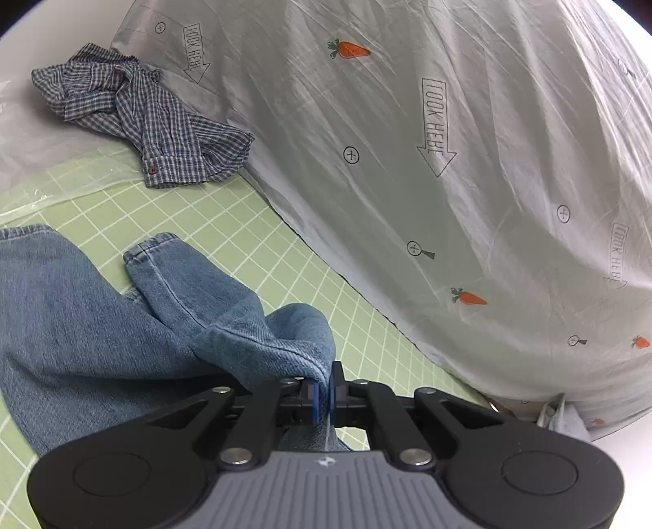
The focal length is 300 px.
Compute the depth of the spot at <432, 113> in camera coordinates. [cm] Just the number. 35
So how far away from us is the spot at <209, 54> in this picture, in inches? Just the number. 16
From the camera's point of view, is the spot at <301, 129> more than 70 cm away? No
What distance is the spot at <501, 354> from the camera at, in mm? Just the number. 567
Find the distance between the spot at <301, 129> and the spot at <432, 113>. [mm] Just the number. 213
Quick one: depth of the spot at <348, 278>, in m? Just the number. 0.55
